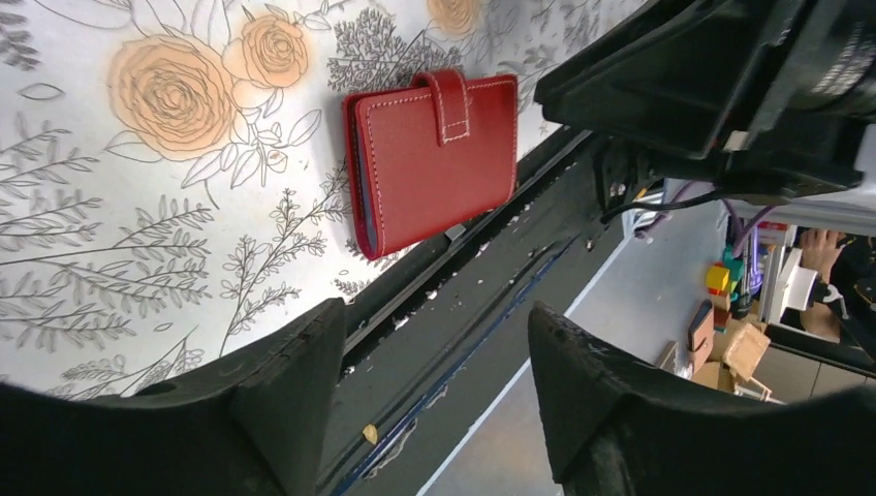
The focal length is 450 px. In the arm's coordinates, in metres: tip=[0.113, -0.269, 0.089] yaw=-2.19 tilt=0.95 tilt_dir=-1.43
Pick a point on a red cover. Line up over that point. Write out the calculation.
Red cover: pixel (430, 131)
Going straight down, the gripper lands at: (311, 259)
Gap right in the picture ≈ 0.054 m
Gap up in the picture ≈ 0.057 m
Picture right, in the arm's axes = (cos(yaw), sin(yaw)) = (cos(-2.19), sin(-2.19)) = (-0.580, -0.814)
Picture up, in the arm's axes = (-sin(yaw), cos(yaw)) = (0.814, -0.580)
Move = gap right × picture right + gap up × picture up = 0.054 × (-0.580, -0.814) + 0.057 × (0.814, -0.580) = (0.015, -0.077) m
New position = tip + move = (0.113, -0.269) + (0.015, -0.077) = (0.128, -0.346) m
Length of the move = √(0.015² + (-0.077)²) = 0.078 m
Lined up before the move (within 0.02 m)? 0.078 ≥ 0.02, so no
